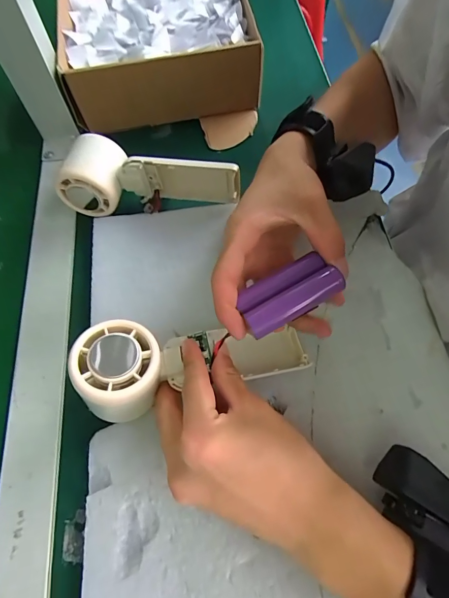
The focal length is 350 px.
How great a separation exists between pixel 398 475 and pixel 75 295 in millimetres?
280

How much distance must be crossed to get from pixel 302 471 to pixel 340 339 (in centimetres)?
12.9

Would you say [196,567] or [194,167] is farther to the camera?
[194,167]

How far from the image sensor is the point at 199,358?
0.228 meters

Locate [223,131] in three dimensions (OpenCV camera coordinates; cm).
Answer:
(-0.1, -18.5, 38.9)

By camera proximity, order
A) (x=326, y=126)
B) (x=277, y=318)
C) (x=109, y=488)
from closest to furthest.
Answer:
(x=277, y=318) < (x=109, y=488) < (x=326, y=126)

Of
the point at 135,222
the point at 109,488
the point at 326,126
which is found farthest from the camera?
the point at 135,222

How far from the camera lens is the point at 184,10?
1.275 ft

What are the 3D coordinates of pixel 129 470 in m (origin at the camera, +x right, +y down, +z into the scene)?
(-0.066, 0.119, 0.244)

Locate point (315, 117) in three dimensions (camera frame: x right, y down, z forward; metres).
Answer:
(0.076, -0.152, 0.294)

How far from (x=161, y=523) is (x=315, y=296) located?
0.179 m

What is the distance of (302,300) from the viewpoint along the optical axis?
216 millimetres

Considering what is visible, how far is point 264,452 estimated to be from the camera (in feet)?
0.606

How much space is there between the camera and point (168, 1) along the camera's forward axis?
0.389 metres

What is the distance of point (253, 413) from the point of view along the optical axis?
20.4cm

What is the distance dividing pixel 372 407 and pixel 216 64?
0.350 metres

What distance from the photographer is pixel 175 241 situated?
328 mm

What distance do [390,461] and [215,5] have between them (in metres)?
0.482

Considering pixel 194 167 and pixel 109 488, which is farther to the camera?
pixel 194 167

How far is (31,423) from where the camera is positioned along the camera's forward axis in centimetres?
26.7

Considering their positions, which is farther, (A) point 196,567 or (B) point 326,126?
(B) point 326,126

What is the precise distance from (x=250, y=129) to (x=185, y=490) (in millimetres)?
361

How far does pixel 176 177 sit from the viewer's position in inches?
12.50
